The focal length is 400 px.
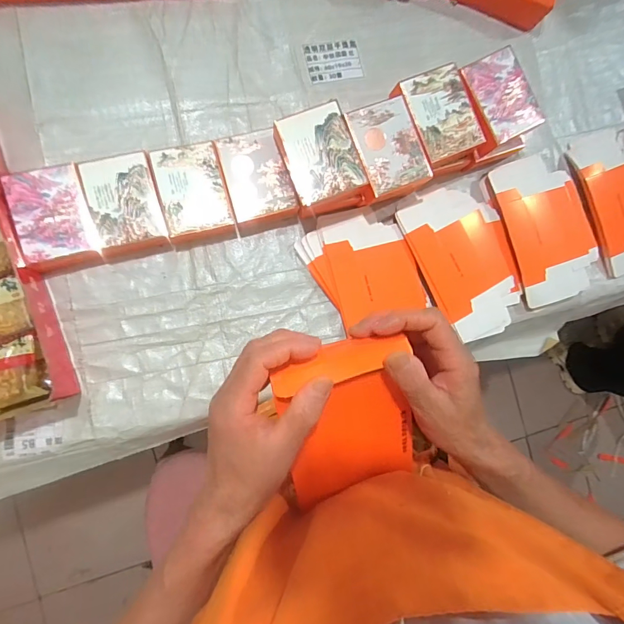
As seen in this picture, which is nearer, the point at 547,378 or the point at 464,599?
the point at 464,599

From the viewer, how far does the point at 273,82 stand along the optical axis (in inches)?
26.23

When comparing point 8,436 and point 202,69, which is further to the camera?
point 202,69

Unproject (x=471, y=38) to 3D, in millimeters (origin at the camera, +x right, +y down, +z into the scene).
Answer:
(293, -502, 733)

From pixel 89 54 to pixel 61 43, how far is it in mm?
43

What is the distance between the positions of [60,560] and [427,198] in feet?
4.718

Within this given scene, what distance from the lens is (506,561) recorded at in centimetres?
20.0

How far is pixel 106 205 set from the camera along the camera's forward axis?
57.7 cm

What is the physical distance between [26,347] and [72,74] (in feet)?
1.391

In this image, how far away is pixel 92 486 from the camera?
1.211m

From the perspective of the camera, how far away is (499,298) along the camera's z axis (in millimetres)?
692

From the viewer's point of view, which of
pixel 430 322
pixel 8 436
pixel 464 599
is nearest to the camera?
pixel 464 599

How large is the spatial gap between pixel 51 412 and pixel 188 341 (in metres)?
0.229

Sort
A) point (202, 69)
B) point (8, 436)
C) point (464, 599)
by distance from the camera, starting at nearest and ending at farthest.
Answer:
point (464, 599) < point (8, 436) < point (202, 69)

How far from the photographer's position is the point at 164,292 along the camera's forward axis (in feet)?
2.068

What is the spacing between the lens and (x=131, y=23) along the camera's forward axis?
64.2 centimetres

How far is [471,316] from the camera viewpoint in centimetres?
68.5

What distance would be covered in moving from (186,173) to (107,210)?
0.125 metres

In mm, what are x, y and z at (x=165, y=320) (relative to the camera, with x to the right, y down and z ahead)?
(-229, 14, 625)

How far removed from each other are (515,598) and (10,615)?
1.589m

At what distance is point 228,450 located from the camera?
0.803ft

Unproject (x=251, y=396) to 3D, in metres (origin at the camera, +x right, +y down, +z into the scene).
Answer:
(-0.037, 0.051, 0.244)

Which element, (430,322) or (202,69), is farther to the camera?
(202,69)
